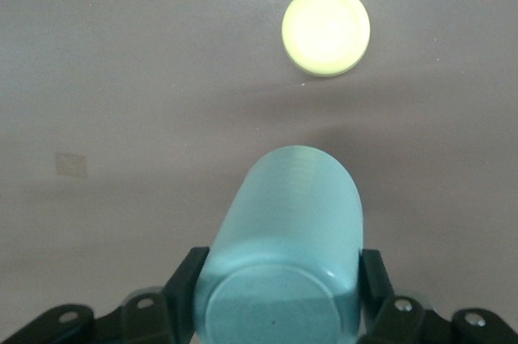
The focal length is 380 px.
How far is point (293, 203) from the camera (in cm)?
14.1
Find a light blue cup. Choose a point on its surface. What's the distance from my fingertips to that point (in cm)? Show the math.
Where the fingertips would meet: pixel (287, 267), depth ~ 16.4 cm
Light blue cup: pixel (276, 301), depth ~ 11.7 cm
Ahead = object depth - fingertip depth = 11.7 - 16.4 = -4.7 cm
Right of the fingertips ~ 0.0 cm
Down from the fingertips ~ -0.6 cm
Total distance = sqrt(ahead**2 + right**2 + down**2) = sqrt((-4.7)**2 + 0.0**2 + (-0.6)**2) = 4.7 cm
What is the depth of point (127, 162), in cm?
35.5
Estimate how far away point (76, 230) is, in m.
0.374
